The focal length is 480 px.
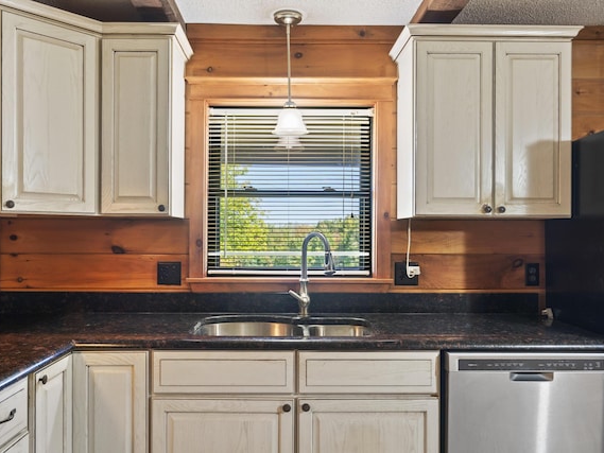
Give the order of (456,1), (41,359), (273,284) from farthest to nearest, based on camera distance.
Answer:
(273,284)
(456,1)
(41,359)

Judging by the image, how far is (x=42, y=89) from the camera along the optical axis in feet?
6.39

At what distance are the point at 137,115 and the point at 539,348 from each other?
190 centimetres

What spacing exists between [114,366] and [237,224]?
37.6 inches

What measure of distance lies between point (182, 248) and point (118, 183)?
50cm

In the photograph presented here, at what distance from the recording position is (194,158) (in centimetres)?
244

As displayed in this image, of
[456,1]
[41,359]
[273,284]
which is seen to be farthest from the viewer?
[273,284]

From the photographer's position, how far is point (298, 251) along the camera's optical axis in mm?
2532

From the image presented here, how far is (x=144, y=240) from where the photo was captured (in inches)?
95.7

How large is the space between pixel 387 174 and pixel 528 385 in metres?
1.14

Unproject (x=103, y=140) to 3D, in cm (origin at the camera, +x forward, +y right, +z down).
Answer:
(209, -87, -38)

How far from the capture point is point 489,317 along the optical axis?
2350mm

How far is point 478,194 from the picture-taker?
7.10 ft

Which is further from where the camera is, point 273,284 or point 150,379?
point 273,284

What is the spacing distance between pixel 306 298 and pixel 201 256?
58 cm

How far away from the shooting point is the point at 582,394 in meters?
1.87

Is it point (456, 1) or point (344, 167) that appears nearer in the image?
point (456, 1)

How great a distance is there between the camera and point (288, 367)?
6.11 feet

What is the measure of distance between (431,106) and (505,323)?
3.40 ft

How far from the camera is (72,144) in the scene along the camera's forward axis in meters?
2.02

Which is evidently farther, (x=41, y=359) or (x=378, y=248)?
(x=378, y=248)

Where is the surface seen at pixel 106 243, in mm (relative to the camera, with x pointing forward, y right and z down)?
(2413, -988, 86)

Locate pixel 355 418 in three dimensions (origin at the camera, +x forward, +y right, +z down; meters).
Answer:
(1.87, 0.20, 0.74)
